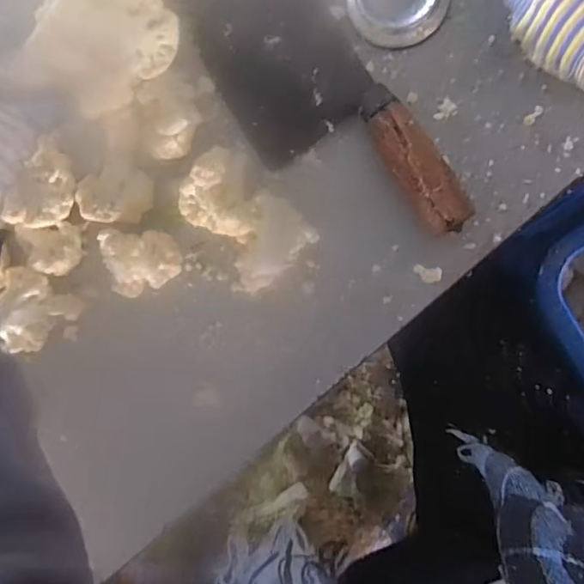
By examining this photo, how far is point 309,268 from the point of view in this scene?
1.167 feet

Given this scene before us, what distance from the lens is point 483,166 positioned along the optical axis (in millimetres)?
338

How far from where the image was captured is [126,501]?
0.393 metres

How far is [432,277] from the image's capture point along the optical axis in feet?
1.133

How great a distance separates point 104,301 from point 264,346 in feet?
0.392

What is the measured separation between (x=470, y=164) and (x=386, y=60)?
0.084 metres

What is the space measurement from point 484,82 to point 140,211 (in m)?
0.235

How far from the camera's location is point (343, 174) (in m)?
0.345

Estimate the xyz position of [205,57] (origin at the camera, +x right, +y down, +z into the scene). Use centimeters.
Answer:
(-5.6, -15.3, 35.2)

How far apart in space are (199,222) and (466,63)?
0.195m

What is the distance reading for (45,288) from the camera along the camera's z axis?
0.373 m

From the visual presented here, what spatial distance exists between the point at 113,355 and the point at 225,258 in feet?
0.357

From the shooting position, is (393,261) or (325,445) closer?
(393,261)

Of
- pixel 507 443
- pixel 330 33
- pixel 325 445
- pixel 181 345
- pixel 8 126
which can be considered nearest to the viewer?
pixel 8 126

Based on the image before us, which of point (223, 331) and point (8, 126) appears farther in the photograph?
point (223, 331)

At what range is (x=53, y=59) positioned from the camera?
1.028 ft

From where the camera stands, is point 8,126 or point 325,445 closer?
point 8,126

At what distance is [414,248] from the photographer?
0.345 metres

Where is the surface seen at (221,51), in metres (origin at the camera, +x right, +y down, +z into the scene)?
(-0.046, -0.157, 0.350)

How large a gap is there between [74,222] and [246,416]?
177 millimetres

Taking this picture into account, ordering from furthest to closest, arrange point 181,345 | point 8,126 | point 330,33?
point 181,345
point 330,33
point 8,126

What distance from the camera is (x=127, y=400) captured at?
1.274ft

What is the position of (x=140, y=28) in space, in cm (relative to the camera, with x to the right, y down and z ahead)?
(-9.2, -15.9, 32.6)
